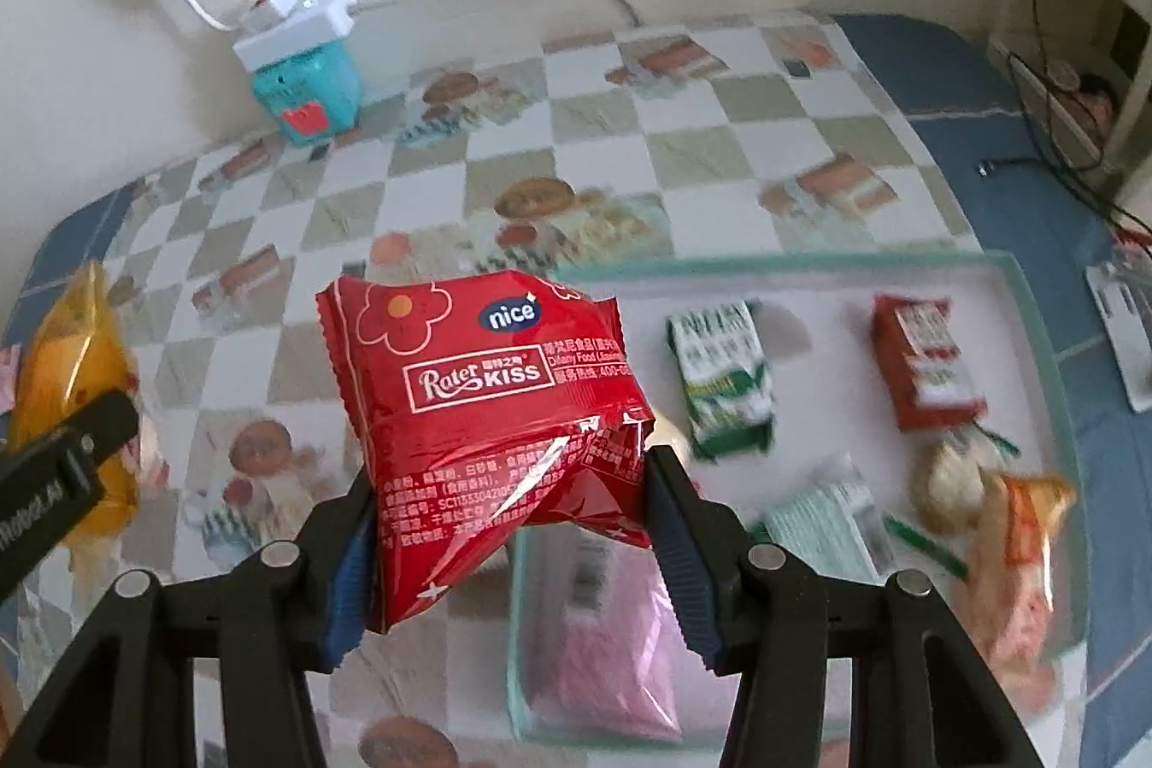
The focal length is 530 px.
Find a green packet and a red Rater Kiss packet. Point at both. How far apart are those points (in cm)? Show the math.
Green packet: at (728, 382), depth ≈ 22.3 cm
Red Rater Kiss packet: at (496, 405), depth ≈ 9.5 cm
Difference across the image ≈ 10.0 cm
Depth difference = 22.3 - 9.5 = 12.8 cm
Total distance = sqrt(difference across the image^2 + depth difference^2) = sqrt(10.0^2 + 12.8^2) = 16.2 cm
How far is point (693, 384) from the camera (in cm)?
22.8
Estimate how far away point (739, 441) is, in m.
0.219
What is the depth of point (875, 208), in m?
0.279
